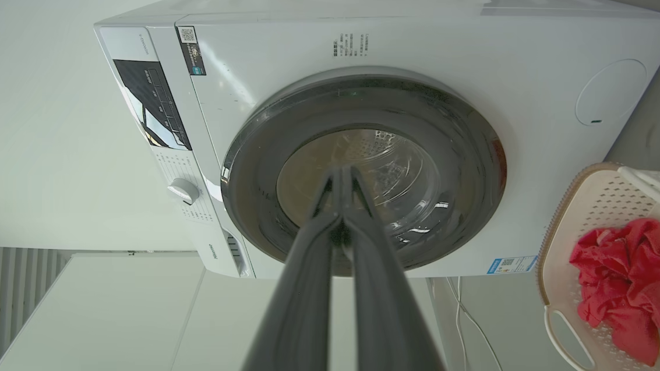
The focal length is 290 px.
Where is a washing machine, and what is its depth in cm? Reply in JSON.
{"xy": [460, 86], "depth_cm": 41.6}
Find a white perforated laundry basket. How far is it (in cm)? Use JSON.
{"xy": [616, 195], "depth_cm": 43.7}
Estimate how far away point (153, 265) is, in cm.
138.9
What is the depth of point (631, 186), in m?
0.424
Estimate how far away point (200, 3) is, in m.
0.477
